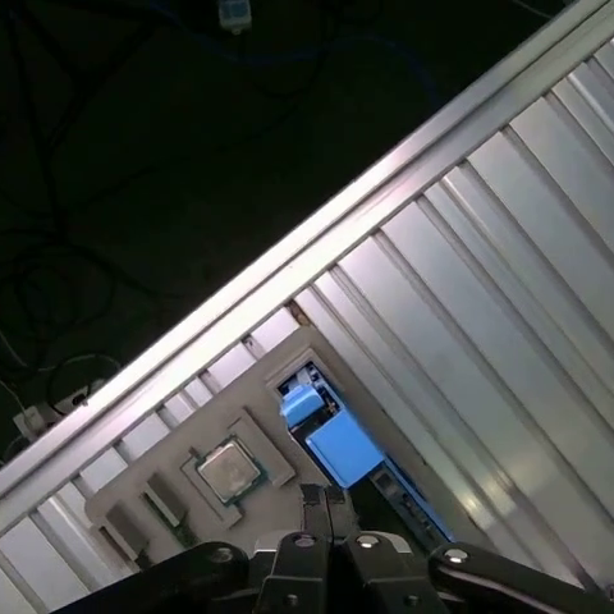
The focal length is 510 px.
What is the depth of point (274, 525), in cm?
35.1
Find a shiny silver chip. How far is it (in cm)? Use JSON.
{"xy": [229, 470], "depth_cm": 34.2}
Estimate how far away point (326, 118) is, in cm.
119.7
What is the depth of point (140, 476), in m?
0.353
